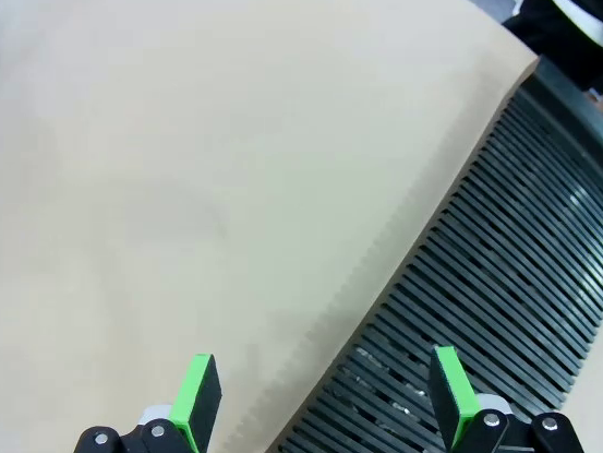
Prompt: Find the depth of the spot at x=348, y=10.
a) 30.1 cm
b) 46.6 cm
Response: a

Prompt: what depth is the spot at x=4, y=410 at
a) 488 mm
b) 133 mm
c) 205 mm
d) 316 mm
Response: c

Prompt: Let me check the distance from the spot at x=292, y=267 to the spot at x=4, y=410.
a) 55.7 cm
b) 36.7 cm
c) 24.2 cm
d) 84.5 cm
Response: c

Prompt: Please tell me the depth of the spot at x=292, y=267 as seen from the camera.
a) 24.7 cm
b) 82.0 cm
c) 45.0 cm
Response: a

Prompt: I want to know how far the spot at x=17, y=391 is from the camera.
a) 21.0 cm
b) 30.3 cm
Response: a

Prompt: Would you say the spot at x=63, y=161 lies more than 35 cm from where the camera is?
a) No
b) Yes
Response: a

